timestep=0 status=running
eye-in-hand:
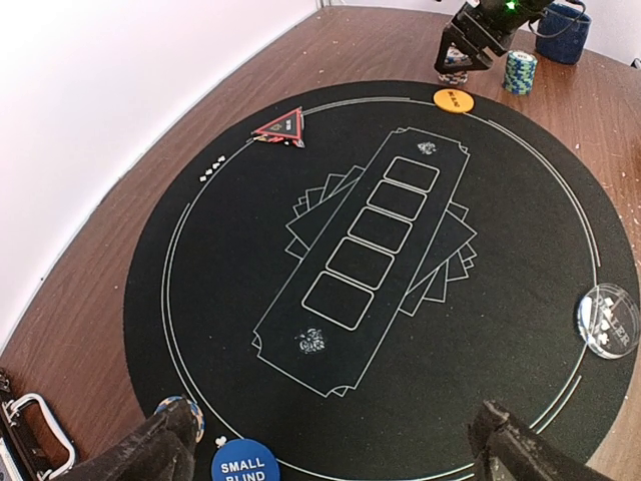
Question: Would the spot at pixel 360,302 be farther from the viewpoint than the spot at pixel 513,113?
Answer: no

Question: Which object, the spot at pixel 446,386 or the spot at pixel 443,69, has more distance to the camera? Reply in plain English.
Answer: Looks like the spot at pixel 443,69.

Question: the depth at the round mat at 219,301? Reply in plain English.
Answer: The camera is 26.3 cm from the round mat at 219,301.

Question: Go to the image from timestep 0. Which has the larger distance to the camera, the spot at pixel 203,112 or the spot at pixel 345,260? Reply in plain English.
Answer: That would be the spot at pixel 203,112.

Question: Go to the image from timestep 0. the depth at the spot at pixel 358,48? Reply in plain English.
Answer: Looks like 47.9 cm.

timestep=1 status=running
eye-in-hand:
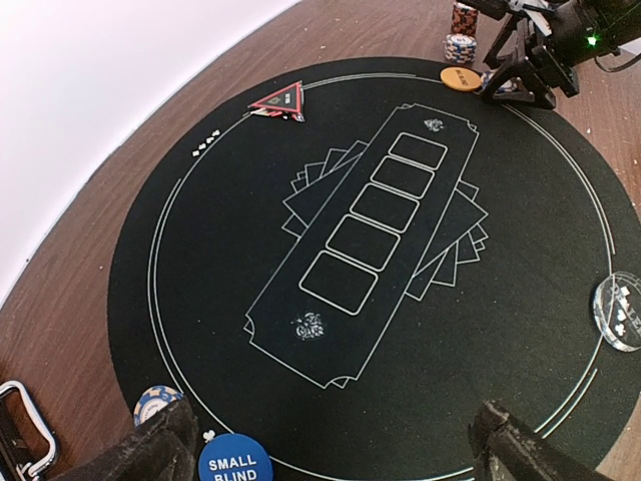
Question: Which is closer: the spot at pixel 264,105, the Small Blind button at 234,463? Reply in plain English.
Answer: The Small Blind button at 234,463 is nearer the lens.

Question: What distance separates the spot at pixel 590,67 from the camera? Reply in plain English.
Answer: Roughly 35.2 cm from the viewpoint.

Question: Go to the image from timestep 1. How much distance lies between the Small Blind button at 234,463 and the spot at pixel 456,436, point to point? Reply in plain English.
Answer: Somewhere around 13.2 cm.

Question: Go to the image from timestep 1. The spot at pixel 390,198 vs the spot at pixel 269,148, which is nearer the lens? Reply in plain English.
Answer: That's the spot at pixel 390,198.

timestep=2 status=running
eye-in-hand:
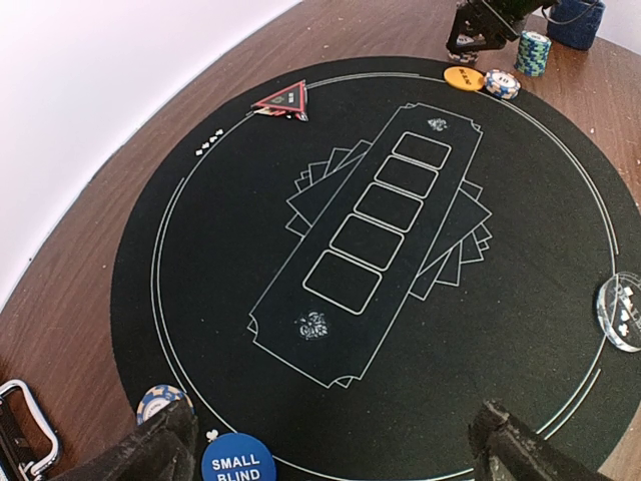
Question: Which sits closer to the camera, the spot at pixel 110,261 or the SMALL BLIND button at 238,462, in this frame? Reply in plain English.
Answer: The SMALL BLIND button at 238,462.

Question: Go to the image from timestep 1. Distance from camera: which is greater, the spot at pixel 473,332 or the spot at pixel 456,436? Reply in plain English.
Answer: It would be the spot at pixel 473,332.

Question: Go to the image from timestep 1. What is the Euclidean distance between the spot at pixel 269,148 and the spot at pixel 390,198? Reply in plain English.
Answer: It comes to 12.7 cm.

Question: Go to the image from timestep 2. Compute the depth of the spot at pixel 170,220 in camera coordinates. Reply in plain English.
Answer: Roughly 27.9 cm.

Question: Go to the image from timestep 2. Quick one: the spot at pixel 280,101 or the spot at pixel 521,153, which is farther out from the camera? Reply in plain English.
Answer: The spot at pixel 280,101 is the more distant one.

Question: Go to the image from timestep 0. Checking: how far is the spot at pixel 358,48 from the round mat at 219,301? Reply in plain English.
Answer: Looks like 44.7 cm.

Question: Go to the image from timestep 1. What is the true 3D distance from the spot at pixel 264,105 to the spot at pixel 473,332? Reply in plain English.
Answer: Approximately 29.1 cm.

